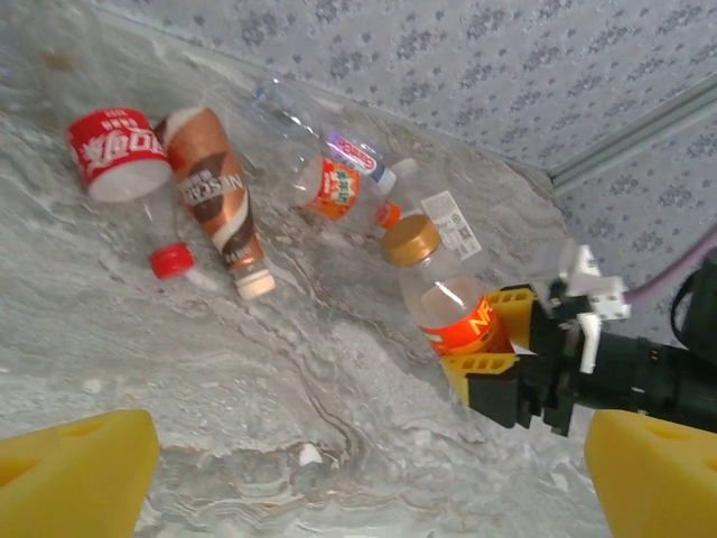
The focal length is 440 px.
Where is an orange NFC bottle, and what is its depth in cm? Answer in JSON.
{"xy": [446, 302], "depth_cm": 32.0}
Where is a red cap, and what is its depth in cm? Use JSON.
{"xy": [173, 260], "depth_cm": 32.8}
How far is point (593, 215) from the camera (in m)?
0.85
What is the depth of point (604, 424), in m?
0.09
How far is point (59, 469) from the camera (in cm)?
6.6
